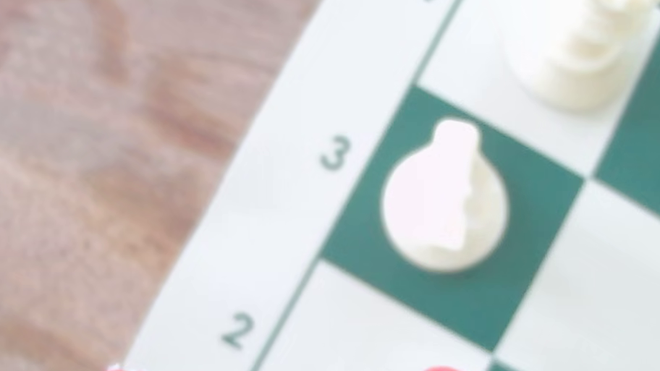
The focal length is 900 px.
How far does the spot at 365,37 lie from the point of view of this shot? 16.6 centimetres
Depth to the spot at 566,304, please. 15.7 centimetres
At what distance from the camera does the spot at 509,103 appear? 16.2 centimetres
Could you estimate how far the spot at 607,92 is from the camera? 15.7 centimetres
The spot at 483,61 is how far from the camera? 16.4 centimetres
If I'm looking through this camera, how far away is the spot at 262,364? 16.1 centimetres
